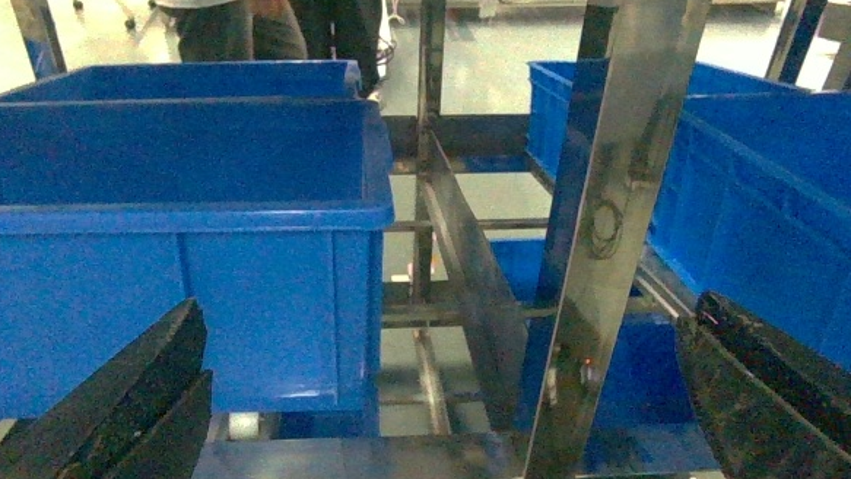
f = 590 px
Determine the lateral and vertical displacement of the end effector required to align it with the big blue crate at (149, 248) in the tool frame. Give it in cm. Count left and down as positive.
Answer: (+16.9, +16.7)
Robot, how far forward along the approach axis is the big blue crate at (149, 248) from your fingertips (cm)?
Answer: 23.1
